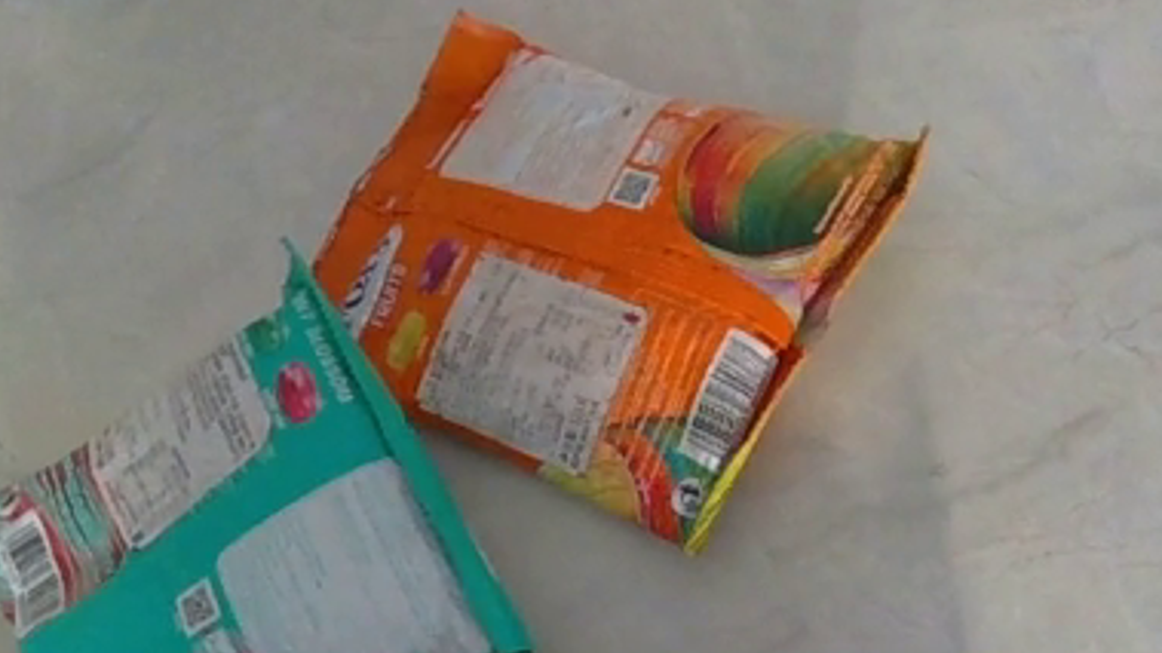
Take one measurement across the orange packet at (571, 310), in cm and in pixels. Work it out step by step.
True span ≈ 11.1 cm
Edge pixels: (503, 451), (672, 103)
Span in the image = √((672 − 503)² + (451 − 103)²) = 387 px
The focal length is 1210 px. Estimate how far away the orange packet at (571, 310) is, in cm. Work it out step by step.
Depth = focal length × true span ÷ span in the image = 1210 × 11.1 ÷ 387 = 34.7 cm
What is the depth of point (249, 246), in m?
0.417
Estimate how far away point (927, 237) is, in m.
0.347
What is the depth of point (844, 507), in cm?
32.2
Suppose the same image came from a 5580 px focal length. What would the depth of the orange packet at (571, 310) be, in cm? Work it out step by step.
Depth = focal length × true span ÷ span in the image = 5580 × 11.1 ÷ 387 = 160.0 cm
